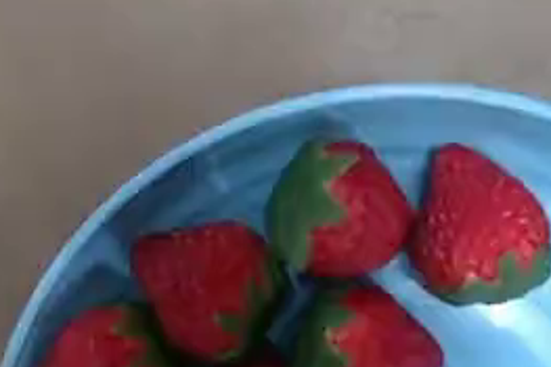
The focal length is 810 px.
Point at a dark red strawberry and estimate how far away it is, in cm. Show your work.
Location: (485, 248)
Edge pixels: (469, 302), (502, 170)
Span in the image = sqrt((502 - 469)^2 + (302 - 170)^2) = 136 px
Actual span: about 2.9 cm
Distance = focal length * actual span / span in the image = 810 * 2.9 / 136 = 17.3 cm
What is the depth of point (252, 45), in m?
0.195
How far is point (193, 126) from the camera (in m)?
0.199
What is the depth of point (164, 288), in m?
0.180
